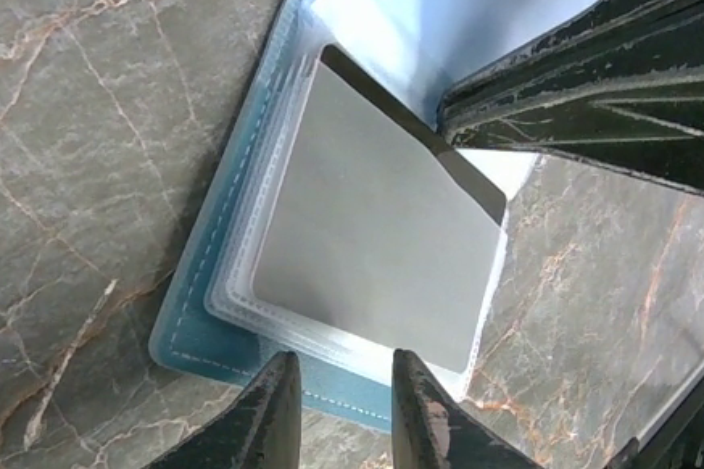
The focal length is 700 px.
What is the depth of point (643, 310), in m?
0.333
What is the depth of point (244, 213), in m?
0.136
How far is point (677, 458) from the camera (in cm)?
38.8
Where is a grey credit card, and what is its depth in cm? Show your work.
Pixel: (382, 245)
Edges: (353, 334), (423, 125)
Size in the image = √((423 - 353)² + (334 - 125)²) = 220 px
True size ≈ 5.4 cm
Depth = focal length · true size / size in the image = 700 · 5.4 / 220 = 17.2 cm
